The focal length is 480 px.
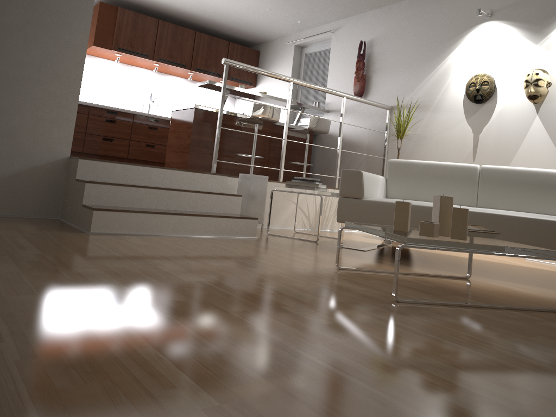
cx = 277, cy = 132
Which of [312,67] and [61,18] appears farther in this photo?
[312,67]

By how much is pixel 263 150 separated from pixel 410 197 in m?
2.60

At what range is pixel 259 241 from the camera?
3.37m

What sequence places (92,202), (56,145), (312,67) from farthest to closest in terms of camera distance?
(312,67) > (56,145) > (92,202)

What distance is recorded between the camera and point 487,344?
1394 millimetres

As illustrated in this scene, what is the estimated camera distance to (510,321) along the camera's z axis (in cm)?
172

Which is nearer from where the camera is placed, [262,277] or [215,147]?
[262,277]

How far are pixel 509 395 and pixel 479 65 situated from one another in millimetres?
4305

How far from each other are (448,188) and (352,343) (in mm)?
2701

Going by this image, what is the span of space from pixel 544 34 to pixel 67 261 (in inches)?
171

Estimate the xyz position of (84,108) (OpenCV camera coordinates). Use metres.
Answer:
(-2.60, -0.32, 6.39)

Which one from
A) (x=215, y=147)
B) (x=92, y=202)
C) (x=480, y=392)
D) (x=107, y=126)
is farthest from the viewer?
(x=107, y=126)

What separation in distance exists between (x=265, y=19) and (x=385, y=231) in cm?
533

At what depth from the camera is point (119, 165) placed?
11.3 feet

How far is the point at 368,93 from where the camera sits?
6.00 m

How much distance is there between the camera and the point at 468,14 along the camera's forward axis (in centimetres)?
503

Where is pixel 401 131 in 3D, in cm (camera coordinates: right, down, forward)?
(125, -1, 482)

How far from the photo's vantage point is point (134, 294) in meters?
1.53

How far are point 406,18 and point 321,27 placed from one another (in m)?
1.56

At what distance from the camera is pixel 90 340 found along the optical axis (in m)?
1.08

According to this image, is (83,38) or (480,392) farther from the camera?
(83,38)

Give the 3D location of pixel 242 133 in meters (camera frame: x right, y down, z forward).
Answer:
(-0.43, 0.01, 5.90)

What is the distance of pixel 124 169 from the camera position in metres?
3.46
